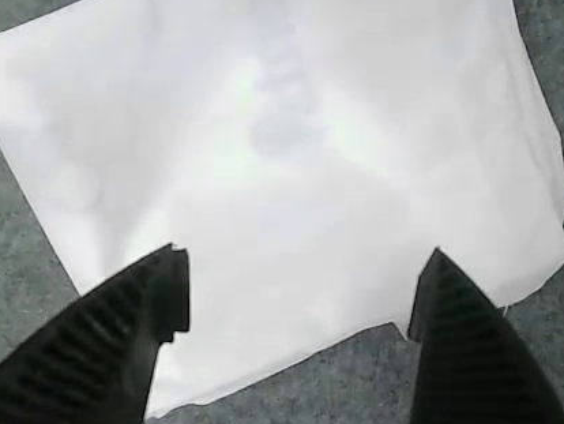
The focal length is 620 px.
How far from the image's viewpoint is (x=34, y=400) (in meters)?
0.09

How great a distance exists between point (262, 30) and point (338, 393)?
0.14m

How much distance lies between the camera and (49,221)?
20.8 cm

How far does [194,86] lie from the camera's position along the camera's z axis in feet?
0.67

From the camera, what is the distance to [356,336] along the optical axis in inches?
9.31

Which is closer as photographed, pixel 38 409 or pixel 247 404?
pixel 38 409

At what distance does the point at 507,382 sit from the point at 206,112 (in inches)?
5.38

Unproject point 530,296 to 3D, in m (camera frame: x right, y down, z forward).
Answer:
(0.091, 0.031, 0.239)

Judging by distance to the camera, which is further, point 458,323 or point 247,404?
point 247,404

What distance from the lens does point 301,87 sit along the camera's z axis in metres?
0.20

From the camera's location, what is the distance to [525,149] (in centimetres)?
20.7

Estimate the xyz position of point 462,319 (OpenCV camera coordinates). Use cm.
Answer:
(3.1, 1.8, 11.1)

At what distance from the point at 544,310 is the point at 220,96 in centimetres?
14.3

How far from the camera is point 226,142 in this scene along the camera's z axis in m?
0.21

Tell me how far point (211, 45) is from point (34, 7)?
6.4 cm

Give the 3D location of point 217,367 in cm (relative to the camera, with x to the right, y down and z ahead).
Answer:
(-2.2, 5.4, 21.6)

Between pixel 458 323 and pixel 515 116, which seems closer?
pixel 458 323

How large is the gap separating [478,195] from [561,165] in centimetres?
3.9

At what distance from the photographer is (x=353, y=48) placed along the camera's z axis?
20.2 centimetres

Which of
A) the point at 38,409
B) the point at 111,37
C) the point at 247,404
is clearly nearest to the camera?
the point at 38,409

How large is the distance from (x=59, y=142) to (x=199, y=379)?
0.09 m

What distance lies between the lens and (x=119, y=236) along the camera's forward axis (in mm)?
209

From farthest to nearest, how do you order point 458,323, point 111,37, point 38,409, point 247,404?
point 247,404 → point 111,37 → point 458,323 → point 38,409
